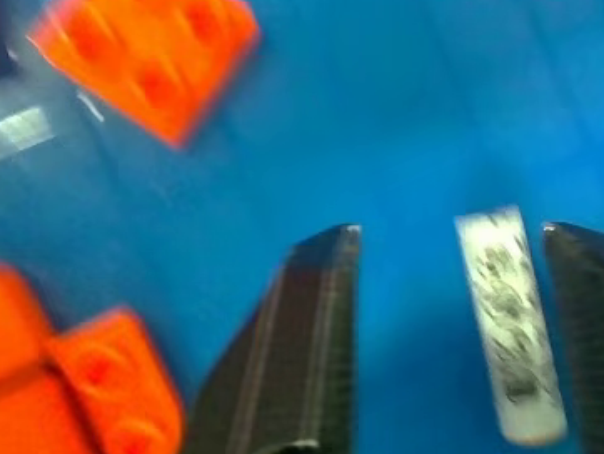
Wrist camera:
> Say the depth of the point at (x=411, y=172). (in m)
0.150 m.
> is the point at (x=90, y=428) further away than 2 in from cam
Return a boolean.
True
